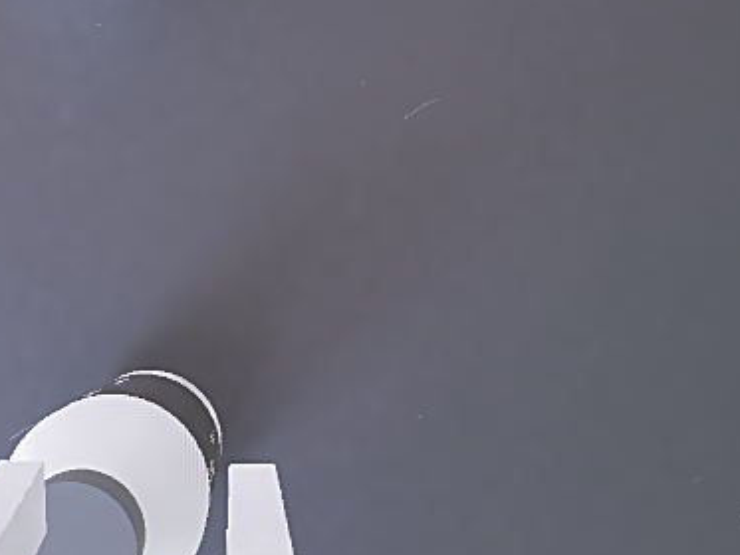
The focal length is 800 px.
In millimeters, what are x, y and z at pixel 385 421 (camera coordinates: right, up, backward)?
(5, -54, -306)

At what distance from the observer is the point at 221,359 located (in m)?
0.30

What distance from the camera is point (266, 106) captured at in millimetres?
303

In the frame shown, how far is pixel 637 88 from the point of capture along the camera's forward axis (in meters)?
0.32

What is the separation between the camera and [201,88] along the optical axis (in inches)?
11.79

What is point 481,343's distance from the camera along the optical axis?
312 mm

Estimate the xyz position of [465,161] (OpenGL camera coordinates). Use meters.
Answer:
(0.035, 0.044, -0.313)

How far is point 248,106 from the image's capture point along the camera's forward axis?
0.30 m

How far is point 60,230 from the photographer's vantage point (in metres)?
0.29

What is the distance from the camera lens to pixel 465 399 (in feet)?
1.02

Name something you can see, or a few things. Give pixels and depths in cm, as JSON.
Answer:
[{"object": "bottle", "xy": [120, 494], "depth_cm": 17.1}]
